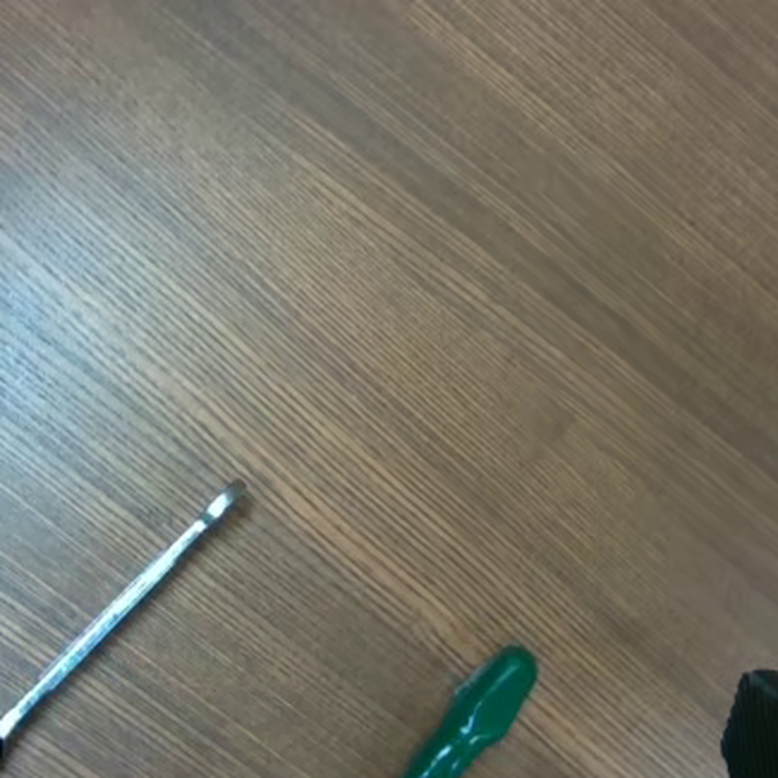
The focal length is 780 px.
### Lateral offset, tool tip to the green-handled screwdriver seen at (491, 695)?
4.1 cm to the right

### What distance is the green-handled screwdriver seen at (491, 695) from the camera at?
25.6 cm

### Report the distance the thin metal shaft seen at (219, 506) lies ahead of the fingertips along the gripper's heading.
15.0 cm

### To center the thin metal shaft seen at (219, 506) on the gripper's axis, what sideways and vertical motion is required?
4.9 cm to the left / 6.3 cm down

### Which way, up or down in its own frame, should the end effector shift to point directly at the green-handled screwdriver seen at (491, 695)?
down

